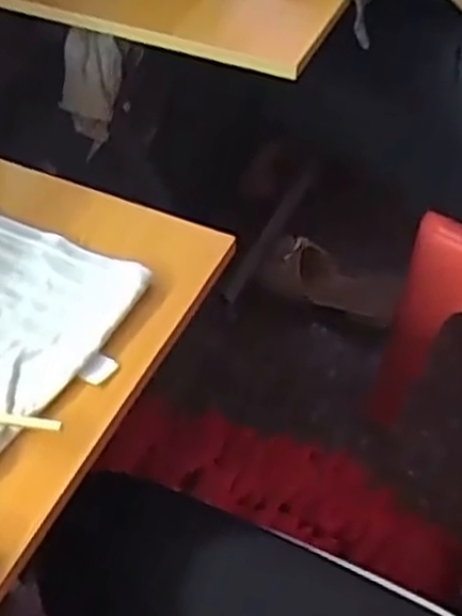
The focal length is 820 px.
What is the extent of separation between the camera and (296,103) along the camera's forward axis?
2.551 ft

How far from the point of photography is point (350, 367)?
1.11 meters

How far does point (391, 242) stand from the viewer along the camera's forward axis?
118.0 cm

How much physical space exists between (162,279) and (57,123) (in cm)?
59.9

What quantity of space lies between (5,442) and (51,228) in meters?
0.18

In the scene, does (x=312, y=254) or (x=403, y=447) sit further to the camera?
(x=312, y=254)

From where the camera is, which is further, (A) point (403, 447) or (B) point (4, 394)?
(A) point (403, 447)

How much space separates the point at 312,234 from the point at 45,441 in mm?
770

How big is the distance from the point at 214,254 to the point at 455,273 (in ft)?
1.12

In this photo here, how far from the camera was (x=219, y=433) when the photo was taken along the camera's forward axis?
35.86 inches

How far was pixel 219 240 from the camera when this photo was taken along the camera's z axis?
1.900 ft

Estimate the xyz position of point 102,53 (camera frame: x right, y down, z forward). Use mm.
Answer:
(-137, -271, 870)

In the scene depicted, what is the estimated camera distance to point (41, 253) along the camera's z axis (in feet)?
1.84

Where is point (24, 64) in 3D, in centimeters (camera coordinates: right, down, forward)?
(-25.4, -29.8, 99.3)

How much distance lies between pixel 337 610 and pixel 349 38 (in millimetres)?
512

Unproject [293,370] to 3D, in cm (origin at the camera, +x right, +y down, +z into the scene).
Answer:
(8.1, 8.3, 108.8)

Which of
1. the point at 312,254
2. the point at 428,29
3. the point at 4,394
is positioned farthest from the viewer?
the point at 312,254

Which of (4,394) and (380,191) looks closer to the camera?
(4,394)

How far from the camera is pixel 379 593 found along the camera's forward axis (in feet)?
1.66

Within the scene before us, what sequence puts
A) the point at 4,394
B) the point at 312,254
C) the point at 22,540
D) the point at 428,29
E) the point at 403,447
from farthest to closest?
the point at 312,254 > the point at 403,447 > the point at 428,29 > the point at 4,394 > the point at 22,540

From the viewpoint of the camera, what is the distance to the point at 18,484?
445 millimetres

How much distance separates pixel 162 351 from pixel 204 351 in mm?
532

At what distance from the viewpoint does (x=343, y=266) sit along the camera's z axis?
1.21m
